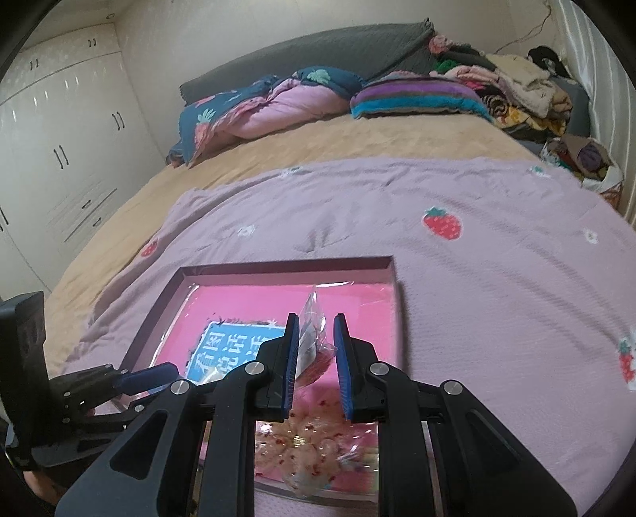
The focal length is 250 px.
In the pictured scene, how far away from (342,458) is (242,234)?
358 mm

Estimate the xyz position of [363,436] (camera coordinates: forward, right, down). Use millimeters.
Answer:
(132, 32, 118)

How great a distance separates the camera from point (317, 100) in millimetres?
965

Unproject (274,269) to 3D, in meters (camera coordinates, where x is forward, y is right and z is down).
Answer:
(0.290, -0.050, 0.010)

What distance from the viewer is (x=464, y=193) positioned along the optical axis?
1.126 ft

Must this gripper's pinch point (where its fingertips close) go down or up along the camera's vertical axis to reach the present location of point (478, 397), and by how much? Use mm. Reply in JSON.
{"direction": "down", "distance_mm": 75}

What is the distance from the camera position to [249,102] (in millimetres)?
954

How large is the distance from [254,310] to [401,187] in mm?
313

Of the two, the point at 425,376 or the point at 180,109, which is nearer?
the point at 425,376

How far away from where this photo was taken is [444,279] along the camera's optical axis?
0.790 feet

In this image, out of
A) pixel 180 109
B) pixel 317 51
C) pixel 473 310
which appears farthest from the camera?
pixel 180 109

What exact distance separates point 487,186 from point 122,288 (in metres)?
0.720

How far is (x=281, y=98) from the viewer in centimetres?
99.0

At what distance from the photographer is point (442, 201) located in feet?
1.122

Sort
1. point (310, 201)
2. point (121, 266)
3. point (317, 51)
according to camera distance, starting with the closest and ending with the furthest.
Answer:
point (310, 201) < point (121, 266) < point (317, 51)

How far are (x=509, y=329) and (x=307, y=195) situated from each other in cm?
38.5

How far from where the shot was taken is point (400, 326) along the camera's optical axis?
0.186m

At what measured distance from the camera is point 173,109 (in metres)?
1.820

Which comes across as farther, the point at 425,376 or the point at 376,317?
the point at 376,317

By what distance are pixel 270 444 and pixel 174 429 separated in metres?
0.132

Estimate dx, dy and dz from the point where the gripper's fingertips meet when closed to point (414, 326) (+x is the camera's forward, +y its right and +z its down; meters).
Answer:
(0.085, 0.093, 0.026)

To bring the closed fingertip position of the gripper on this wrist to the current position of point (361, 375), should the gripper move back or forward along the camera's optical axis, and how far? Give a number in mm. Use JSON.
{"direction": "back", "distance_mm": 53}

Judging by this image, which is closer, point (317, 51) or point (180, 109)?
point (317, 51)

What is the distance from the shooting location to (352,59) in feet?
4.249

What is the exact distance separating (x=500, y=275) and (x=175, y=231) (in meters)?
0.584

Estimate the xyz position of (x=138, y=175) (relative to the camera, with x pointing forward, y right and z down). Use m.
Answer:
(1.937, -1.858, -0.896)

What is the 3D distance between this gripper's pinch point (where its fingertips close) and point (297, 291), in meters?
0.159
